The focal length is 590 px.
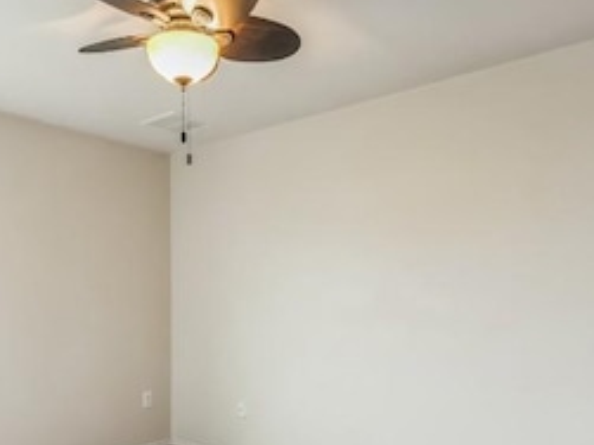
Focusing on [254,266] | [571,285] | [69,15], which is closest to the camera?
[69,15]

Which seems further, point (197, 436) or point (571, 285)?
point (197, 436)

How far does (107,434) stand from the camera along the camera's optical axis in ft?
13.1

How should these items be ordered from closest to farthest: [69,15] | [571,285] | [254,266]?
[69,15] → [571,285] → [254,266]

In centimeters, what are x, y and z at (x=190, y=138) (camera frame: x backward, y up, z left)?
(-438, 58, 81)

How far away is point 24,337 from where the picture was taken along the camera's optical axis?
3.55 metres

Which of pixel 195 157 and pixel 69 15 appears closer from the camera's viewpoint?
pixel 69 15

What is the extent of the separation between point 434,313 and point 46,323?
2.45 meters

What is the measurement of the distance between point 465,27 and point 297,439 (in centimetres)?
256

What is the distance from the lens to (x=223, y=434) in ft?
13.6

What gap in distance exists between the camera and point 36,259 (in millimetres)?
3691

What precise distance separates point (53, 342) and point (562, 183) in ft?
10.2

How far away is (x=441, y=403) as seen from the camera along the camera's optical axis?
3.23 m

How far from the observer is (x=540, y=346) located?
9.77 ft

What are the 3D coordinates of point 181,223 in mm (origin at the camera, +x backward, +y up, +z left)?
(-4613, -37, 944)

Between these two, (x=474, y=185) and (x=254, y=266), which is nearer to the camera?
(x=474, y=185)

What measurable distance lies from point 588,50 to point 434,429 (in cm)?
200

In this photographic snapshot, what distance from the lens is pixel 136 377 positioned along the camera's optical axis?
426cm

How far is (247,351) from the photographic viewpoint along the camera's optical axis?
410 centimetres

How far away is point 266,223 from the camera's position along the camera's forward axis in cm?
411

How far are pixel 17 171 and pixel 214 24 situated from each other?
228cm

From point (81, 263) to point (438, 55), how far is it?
2.58m

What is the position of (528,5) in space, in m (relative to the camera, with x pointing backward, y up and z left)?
(-2.66, 0.83, -0.90)
